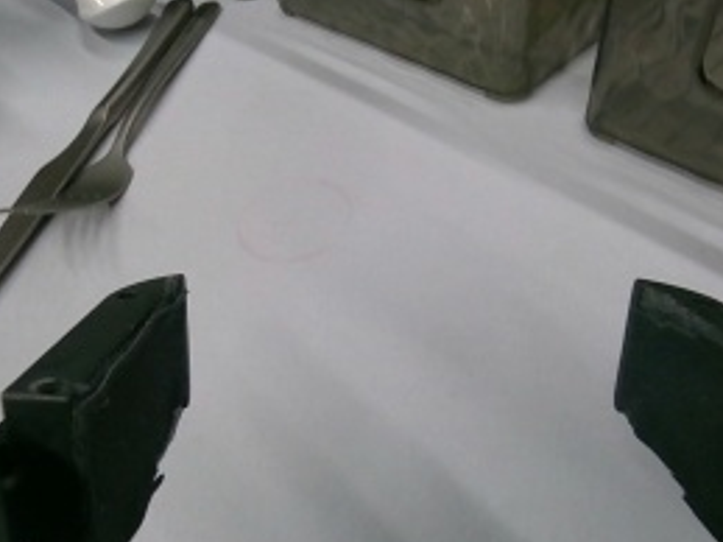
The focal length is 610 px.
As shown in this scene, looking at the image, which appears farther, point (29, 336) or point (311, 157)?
point (311, 157)

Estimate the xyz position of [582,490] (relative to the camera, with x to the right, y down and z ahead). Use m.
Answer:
(0.048, 0.048, 0.135)

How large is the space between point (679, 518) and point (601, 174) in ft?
0.361

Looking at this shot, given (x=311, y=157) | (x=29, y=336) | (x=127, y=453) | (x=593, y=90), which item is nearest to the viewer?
(x=127, y=453)

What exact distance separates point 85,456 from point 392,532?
89mm

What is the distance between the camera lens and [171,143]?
0.244 meters

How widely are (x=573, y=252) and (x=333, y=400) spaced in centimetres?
8.3

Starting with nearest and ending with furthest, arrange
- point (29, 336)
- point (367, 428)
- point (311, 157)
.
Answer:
point (367, 428) < point (29, 336) < point (311, 157)

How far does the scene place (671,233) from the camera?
0.180 metres

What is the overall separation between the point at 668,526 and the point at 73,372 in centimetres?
12.1

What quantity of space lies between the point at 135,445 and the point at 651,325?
2.90 inches

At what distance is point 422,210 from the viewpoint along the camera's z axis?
0.199m

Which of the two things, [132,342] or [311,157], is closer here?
[132,342]

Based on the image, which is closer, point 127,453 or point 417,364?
point 127,453

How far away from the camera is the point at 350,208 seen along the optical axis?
8.05 inches

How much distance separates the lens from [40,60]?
1.020 ft

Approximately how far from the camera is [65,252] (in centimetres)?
20.9

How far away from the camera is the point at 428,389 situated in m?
0.156

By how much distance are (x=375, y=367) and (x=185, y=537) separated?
62mm

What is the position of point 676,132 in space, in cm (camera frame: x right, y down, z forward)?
(9.8, -4.3, 19.0)

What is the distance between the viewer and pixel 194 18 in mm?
311

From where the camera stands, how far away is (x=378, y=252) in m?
0.189

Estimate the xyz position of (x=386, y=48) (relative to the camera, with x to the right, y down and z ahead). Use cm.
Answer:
(1.1, -9.7, 26.3)
